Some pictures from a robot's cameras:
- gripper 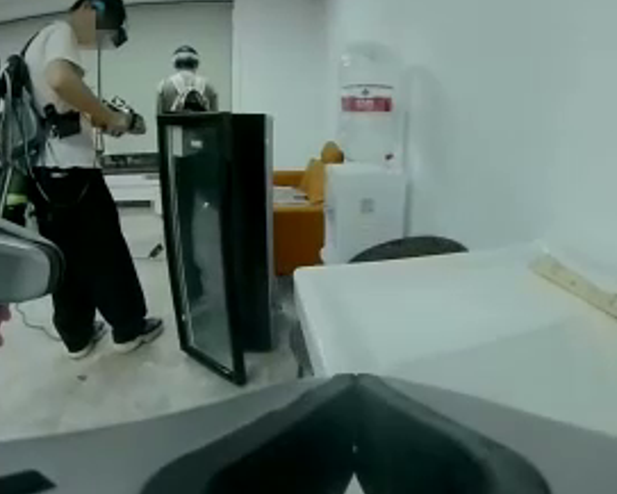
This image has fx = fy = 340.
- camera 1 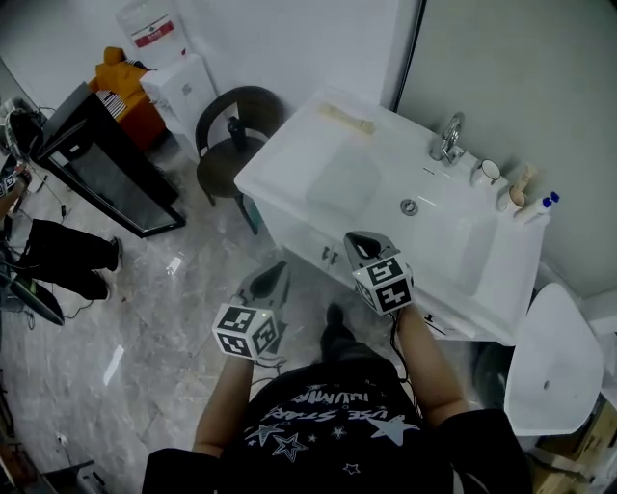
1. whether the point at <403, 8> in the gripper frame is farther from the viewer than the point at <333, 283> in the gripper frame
Yes.
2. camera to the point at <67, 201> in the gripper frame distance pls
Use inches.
46.0
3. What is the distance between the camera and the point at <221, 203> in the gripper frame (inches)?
42.8
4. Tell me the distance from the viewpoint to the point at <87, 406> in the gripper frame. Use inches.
47.4
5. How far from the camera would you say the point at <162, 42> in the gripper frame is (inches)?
129.8
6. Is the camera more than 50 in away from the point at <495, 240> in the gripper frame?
No.
